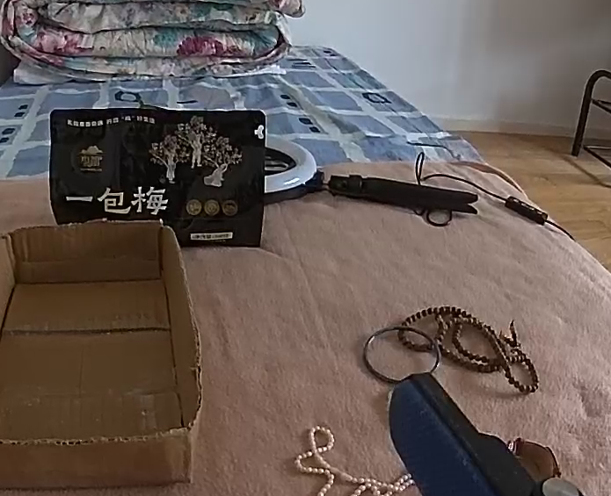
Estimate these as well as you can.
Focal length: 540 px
the surface at x=409, y=83 vs the surface at x=51, y=276 farther	surface at x=409, y=83
the surface at x=379, y=91 camera depth (centimetres)	132.6
farther from camera (the surface at x=230, y=6 vs the surface at x=139, y=410)	surface at x=230, y=6
the surface at x=349, y=211 or the surface at x=272, y=439 nearer camera	surface at x=272, y=439
dist the surface at x=409, y=83 to the surface at x=51, y=276 (centimetres)	175.6
